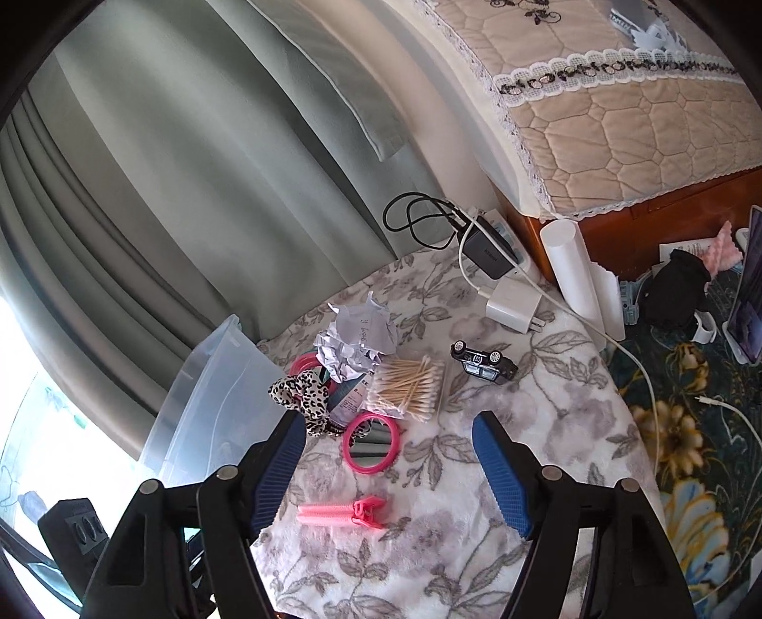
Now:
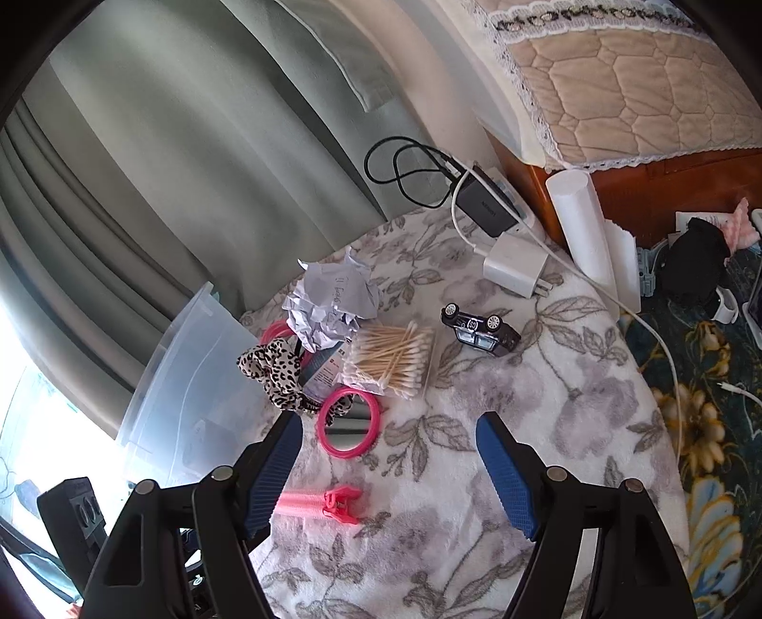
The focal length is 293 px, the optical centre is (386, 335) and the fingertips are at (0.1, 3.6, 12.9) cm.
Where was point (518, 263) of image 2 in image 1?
[515, 303]
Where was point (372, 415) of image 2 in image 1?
[392, 436]
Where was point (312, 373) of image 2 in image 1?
[338, 401]
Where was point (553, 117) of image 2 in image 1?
[547, 173]
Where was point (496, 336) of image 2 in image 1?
[497, 369]
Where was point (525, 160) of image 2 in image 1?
[522, 212]
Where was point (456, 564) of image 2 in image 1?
[468, 556]
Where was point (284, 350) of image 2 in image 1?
[314, 380]
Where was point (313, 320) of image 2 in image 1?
[342, 355]
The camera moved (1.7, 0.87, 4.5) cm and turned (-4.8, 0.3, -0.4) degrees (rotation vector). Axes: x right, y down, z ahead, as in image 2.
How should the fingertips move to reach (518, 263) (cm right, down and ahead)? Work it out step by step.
Match in image 1: (515, 303)
Lens distortion: too large to triangulate
Depth ~ 23.4 cm
Right of the camera ~ 11.6 cm
Down from the camera ~ -6.4 cm
Offset = (right, down, depth) - fingertips = (11.6, -6.4, 23.4) - (0.1, 3.6, 12.9) = (11.5, -10.0, 10.5) cm
Is that point where the fingertips would close? no
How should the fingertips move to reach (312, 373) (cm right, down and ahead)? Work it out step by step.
Match in image 1: (338, 401)
Lens distortion: small
With the camera's turn undone = (338, 401) rotated by (4.8, -0.3, 0.4) degrees = (337, 375)
Shift in x = 337 - 312 = 25 px
Pixels from centre = 337 - 386 = -49 px
Depth = (focal length * move right - pixels from centre * move ahead) / shift = (293 * 1.7 - (-49) * 4.5) / 25 = (498.1 - (-220.5)) / 25 = 718.6 / 25 = 28.7 cm
Right of the camera ~ -7.4 cm
Down from the camera ~ 3.8 cm
Offset = (right, down, depth) - fingertips = (-7.4, 3.8, 28.7) - (0.1, 3.6, 12.9) = (-7.5, 0.2, 15.8) cm
Is that point where the fingertips would close? no
